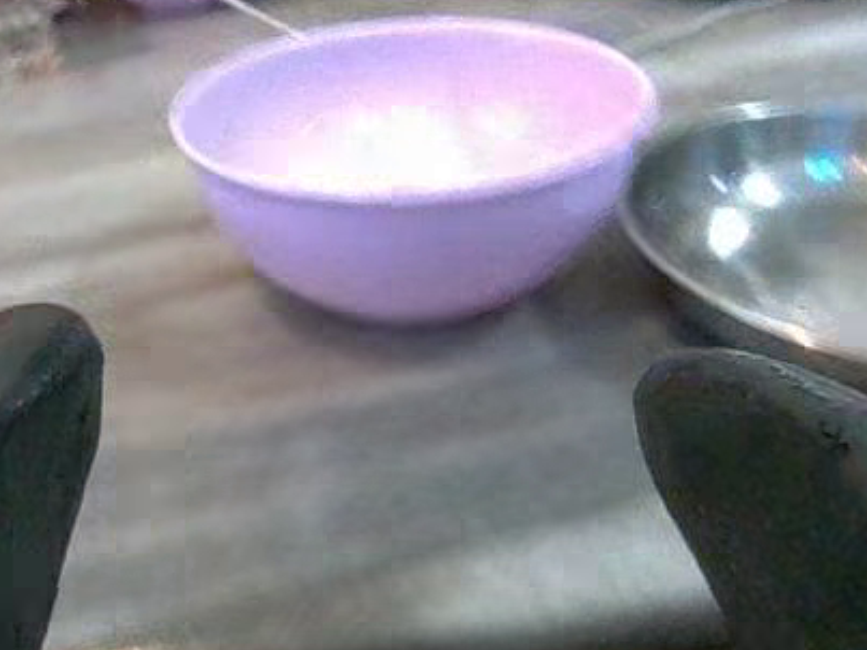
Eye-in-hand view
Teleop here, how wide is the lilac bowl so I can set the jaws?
Approx. 0.114 m.
